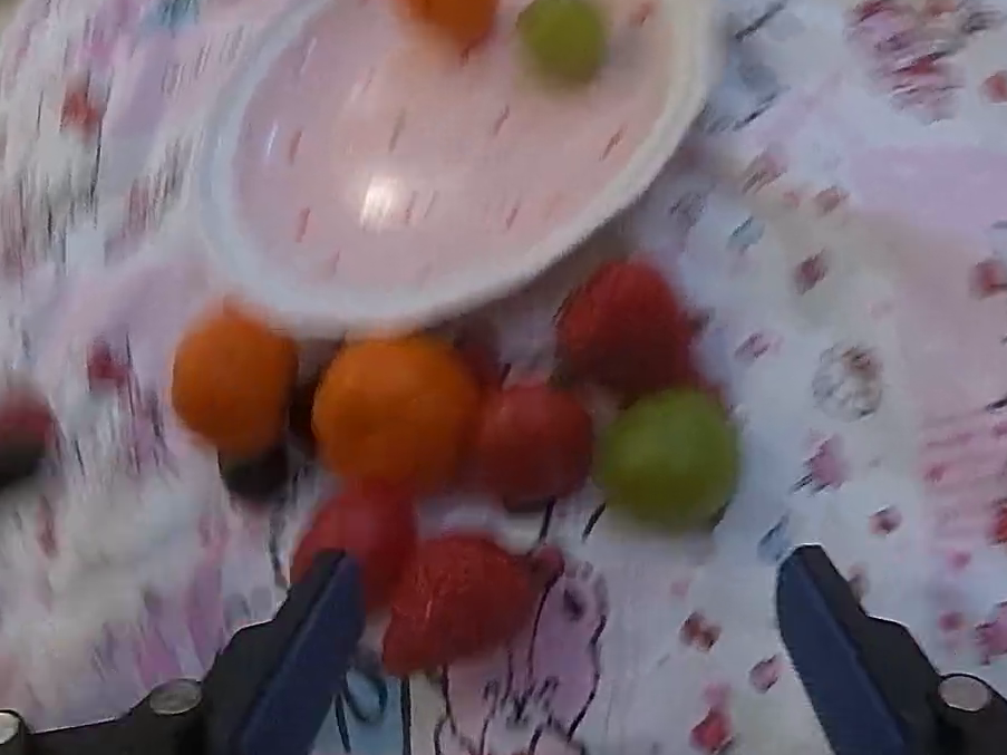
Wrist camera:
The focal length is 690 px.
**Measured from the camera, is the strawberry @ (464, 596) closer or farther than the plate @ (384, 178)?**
closer

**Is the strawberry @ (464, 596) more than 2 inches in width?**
no

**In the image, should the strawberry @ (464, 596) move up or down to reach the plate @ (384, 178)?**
up

